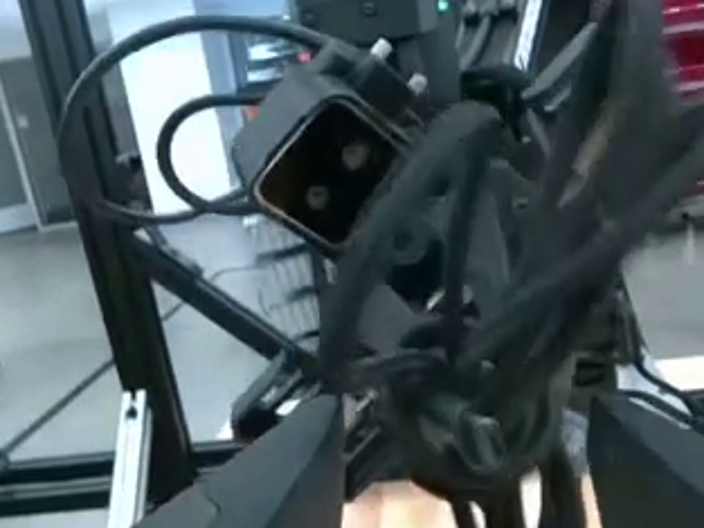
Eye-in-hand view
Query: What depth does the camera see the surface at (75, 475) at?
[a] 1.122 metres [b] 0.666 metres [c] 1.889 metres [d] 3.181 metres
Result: [b] 0.666 metres
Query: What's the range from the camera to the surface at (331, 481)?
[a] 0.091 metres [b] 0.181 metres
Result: [a] 0.091 metres
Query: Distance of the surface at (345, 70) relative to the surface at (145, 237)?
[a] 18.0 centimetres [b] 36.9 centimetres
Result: [b] 36.9 centimetres
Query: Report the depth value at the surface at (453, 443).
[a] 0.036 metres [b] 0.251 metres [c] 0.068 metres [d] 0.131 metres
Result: [d] 0.131 metres
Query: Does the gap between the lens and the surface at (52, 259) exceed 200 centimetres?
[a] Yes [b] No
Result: [a] Yes
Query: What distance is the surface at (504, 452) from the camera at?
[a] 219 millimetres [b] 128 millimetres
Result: [b] 128 millimetres
